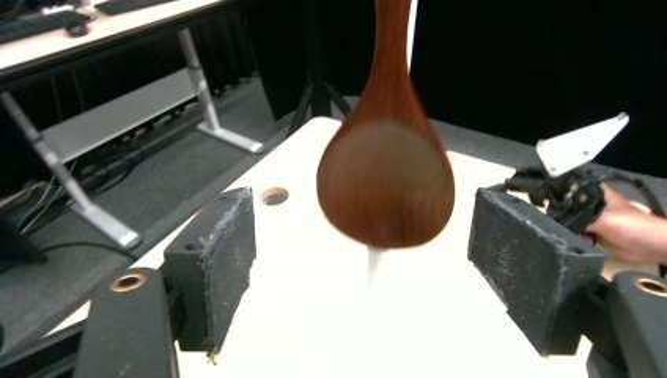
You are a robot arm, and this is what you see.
**Question:** Can you see whether pixel <534, 284> or pixel <38, 59> is farther from the camera? Use a full sentence.
**Answer:** Given pixel <534, 284> and pixel <38, 59>, the farther one from the lens is pixel <38, 59>.

**Question:** Estimate the distance from the camera to pixel <430, 51>. No need to be exact. Use a full sentence.
**Answer:** From the lens, pixel <430, 51> is about 1527 mm away.

**Question:** camera to pixel <110, 156> distance pls
No need to be exact. Use a full sentence.
**Answer:** The distance between the lens and pixel <110, 156> is 1894 mm.

**Question:** Can you tell me whether pixel <563, 202> or pixel <343, 251> is closer to the camera? Use a full sentence.
**Answer:** Comparing how far pixel <563, 202> and pixel <343, 251> are from the camera, the nearer is pixel <563, 202>.

